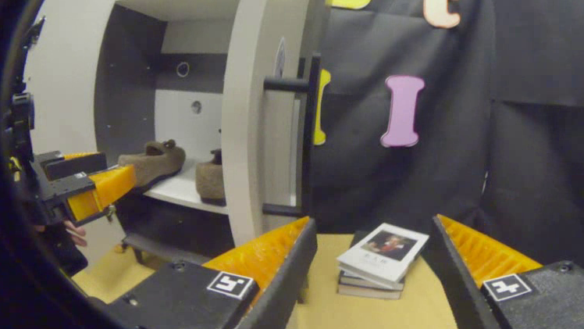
Give me the range from the camera to pixel (467, 133). I need it in metres.
Answer:
0.769 meters.
how much further back is pixel (440, 180) compared to pixel (439, 70)
I need it in metres.
Answer:
0.128 meters.
What is the Euclidean distance between pixel (161, 125) and pixel (440, 180), in metres?
Answer:
1.038 meters.
